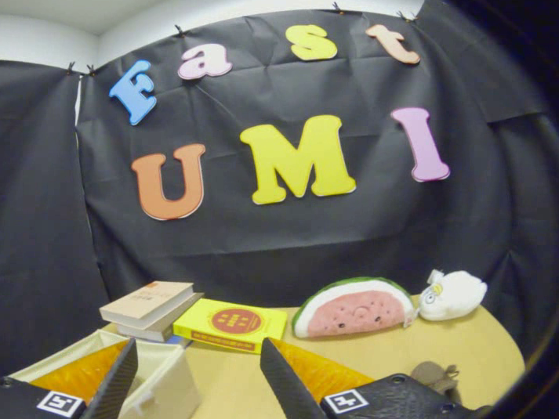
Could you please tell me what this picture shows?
It shows a gripper's two orange-and-black fingers in front of a wooden table with books, plush toys and a pale bin, with colourful letters on a black curtain behind.
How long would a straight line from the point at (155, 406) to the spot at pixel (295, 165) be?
32.6 inches
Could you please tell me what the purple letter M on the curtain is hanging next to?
The M is actually yellow; it hangs between the U and the I.
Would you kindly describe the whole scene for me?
A light wooden table stands in front of a black curtain decorated with colourful letters. On the table are a stack of books, a yellow box or book, a plush watermelon slice, a white plush toy and a small brownish object, with a pale open bin at the lower left. Two gripper fingers with orange inner surfaces and black-and-white markers reach in from the bottom.
